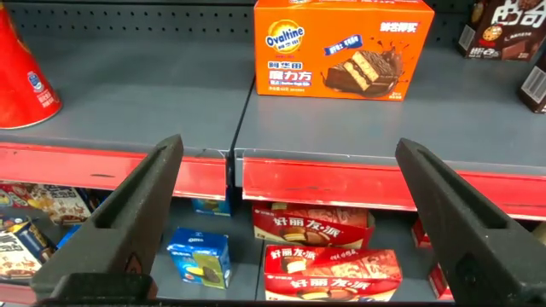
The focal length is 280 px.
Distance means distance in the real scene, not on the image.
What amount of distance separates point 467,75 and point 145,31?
48.9cm

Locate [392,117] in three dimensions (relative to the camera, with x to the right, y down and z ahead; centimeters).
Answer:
(12.7, -3.6, 29.5)

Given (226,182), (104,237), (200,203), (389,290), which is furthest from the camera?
(200,203)

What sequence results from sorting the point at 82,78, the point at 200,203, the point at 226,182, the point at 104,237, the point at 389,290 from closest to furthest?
the point at 104,237
the point at 226,182
the point at 82,78
the point at 389,290
the point at 200,203

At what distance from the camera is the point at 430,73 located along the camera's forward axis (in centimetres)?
36.8

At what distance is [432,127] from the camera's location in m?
0.282

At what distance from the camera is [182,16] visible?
444 mm

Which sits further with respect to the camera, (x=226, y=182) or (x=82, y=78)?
(x=82, y=78)

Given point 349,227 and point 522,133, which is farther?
point 349,227

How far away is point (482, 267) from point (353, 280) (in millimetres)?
432

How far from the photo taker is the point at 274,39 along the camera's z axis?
28.2cm

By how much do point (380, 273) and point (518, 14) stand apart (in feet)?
1.350

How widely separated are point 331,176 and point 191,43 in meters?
0.343

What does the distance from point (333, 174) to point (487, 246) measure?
0.583 feet

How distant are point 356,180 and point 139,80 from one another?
298mm

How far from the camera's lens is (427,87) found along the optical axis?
34.1 centimetres

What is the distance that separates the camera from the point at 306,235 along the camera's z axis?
0.571 m

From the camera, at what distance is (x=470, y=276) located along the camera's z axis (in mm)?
76

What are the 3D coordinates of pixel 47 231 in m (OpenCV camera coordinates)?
(-0.504, 0.180, 0.625)

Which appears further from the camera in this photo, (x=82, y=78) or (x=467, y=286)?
(x=82, y=78)

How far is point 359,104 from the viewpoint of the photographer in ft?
1.025

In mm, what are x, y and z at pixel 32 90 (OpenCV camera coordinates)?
(-241, -61, 282)

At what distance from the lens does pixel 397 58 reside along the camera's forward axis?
11.14 inches
